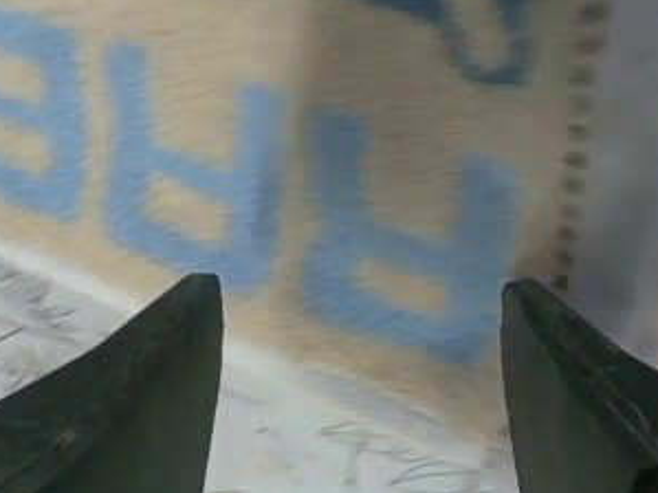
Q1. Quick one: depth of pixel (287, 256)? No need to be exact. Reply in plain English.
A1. Pixel (287, 256) lies at roughly 18 cm from the camera.

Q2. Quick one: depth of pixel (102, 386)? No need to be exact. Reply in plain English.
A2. Pixel (102, 386) lies at roughly 10 cm from the camera.

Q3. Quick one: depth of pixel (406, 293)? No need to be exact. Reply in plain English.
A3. Pixel (406, 293) lies at roughly 17 cm from the camera.

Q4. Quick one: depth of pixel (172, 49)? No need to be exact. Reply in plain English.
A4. Pixel (172, 49) lies at roughly 17 cm from the camera.

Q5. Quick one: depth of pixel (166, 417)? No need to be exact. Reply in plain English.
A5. Pixel (166, 417) lies at roughly 11 cm from the camera.

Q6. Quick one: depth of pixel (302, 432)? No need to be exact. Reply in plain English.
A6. Pixel (302, 432) lies at roughly 20 cm from the camera.

